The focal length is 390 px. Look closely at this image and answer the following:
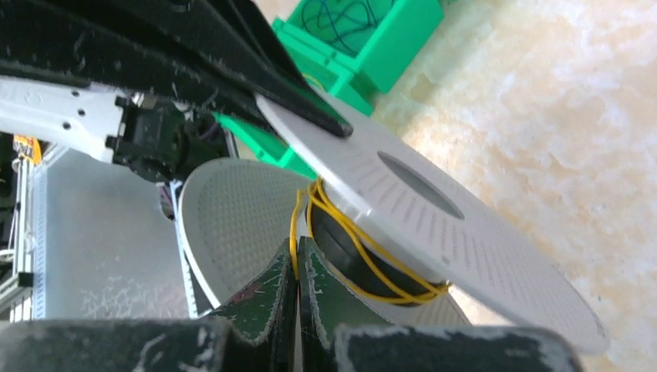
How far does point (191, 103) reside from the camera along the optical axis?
134 mm

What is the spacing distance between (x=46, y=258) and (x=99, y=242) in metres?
0.170

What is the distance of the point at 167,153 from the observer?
428 millimetres

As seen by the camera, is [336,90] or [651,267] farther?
[336,90]

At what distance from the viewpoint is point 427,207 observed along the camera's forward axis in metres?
0.152

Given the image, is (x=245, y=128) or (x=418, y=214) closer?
(x=418, y=214)

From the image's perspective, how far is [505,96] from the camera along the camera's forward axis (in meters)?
0.371

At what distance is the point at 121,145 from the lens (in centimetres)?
40.1

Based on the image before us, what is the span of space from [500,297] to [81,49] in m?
0.146

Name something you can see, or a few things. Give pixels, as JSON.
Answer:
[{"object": "dark coiled cord", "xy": [349, 11]}]

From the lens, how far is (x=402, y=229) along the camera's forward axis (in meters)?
0.119

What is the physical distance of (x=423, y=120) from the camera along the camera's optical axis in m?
0.406

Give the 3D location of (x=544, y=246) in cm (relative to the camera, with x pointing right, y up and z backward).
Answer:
(17.4, -4.9, -32.4)

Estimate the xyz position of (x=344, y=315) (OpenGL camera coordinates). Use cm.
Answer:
(0.3, -2.6, -7.9)

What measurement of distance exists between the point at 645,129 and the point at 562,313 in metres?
0.239

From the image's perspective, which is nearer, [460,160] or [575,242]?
[575,242]

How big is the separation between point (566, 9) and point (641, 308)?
25.8 centimetres

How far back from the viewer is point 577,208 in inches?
12.59
